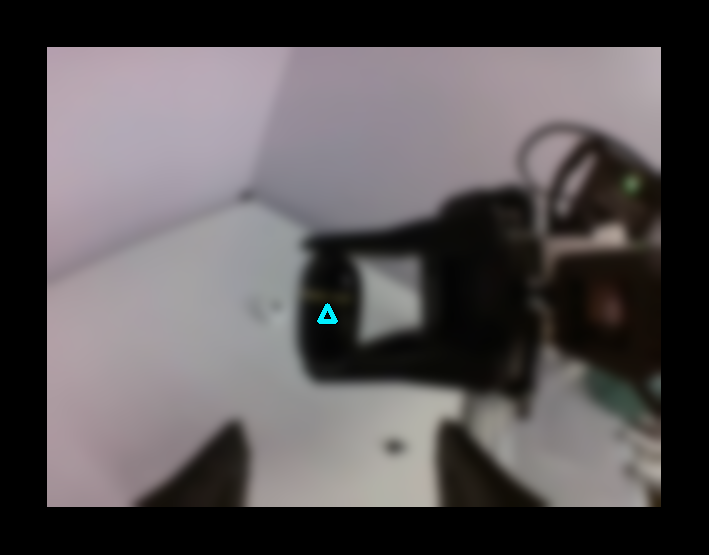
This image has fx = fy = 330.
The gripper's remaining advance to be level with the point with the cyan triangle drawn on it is 3 cm.
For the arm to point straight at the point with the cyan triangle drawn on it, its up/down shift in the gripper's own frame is 3 cm up.
